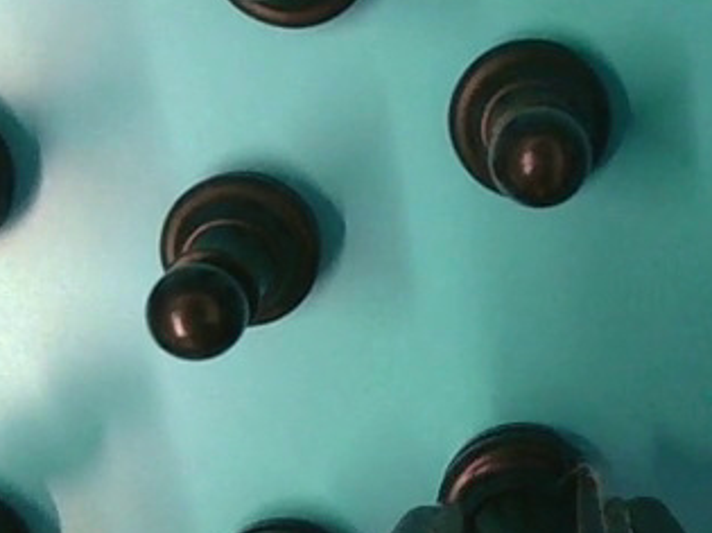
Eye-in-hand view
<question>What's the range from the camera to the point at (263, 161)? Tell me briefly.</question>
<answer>About 100 millimetres.</answer>
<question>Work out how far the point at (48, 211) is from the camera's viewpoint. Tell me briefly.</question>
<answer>Maybe 104 millimetres.</answer>
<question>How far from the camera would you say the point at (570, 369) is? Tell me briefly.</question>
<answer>The camera is 104 millimetres from the point at (570, 369).</answer>
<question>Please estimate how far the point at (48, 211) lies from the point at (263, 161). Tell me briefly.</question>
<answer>22 millimetres</answer>
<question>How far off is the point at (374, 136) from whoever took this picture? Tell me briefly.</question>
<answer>Estimated at 98 millimetres.</answer>
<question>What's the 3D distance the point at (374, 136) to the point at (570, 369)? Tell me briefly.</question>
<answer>Just about 33 millimetres.</answer>
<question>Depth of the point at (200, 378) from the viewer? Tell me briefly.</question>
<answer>109 millimetres or so.</answer>
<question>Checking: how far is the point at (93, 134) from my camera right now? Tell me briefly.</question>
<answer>Approximately 101 millimetres.</answer>
